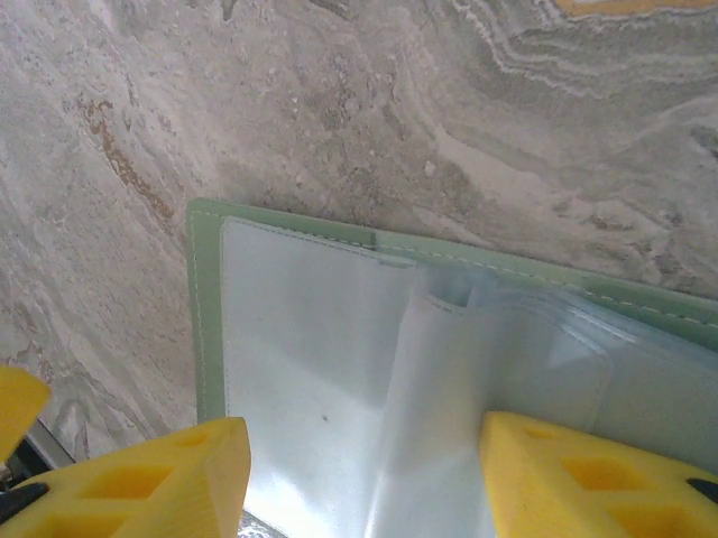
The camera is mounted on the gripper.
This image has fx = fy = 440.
The distance of the surface at (572, 90) from the surface at (500, 368) is about 5.3 cm.
The surface at (572, 90) sits 7.4 cm from the camera.
Comparing the surface at (321, 39) with the surface at (214, 472), the object at greater depth is the surface at (321, 39).
